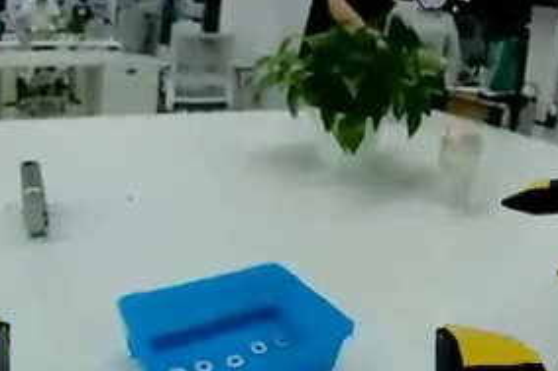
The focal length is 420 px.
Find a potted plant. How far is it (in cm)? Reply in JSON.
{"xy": [364, 79], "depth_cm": 72.3}
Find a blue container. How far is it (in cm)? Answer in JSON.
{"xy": [228, 342], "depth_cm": 34.7}
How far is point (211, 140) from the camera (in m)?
1.002
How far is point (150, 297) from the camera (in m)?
0.332
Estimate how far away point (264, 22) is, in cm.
319.3
